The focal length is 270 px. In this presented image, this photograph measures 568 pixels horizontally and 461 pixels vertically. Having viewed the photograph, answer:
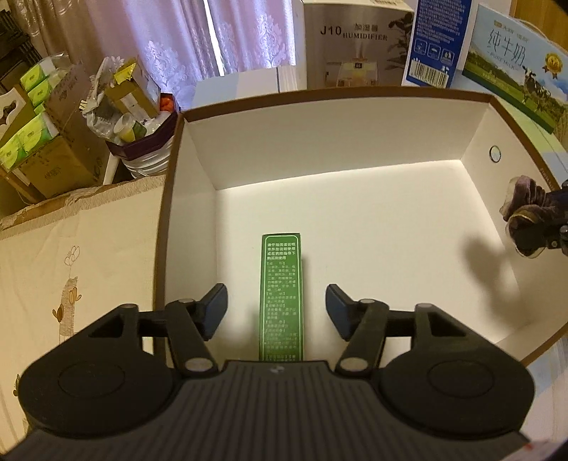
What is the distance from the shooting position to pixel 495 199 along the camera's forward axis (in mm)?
242

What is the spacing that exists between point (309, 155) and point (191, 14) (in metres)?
1.18

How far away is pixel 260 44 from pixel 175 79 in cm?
49.6

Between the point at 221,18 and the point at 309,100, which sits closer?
the point at 309,100

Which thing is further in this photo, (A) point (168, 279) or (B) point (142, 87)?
(B) point (142, 87)

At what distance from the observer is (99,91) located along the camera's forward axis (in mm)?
647

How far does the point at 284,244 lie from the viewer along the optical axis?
203 millimetres

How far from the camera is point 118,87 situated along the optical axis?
646 millimetres

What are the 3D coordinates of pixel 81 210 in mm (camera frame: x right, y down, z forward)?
(-647, -49, 700)

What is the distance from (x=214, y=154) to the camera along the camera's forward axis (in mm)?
256

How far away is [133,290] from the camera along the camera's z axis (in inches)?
21.50

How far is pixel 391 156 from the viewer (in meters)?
0.29

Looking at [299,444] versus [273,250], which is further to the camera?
[273,250]

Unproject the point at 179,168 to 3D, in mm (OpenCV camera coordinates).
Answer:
(-77, -45, 196)

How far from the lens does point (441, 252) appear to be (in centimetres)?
24.5

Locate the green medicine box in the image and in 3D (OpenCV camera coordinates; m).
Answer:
(281,294), at (0.003, 0.049, 0.184)

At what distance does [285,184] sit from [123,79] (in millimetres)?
731

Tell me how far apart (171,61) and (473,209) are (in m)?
1.44

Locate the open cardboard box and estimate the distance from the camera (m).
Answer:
(320, 117), 0.231 m
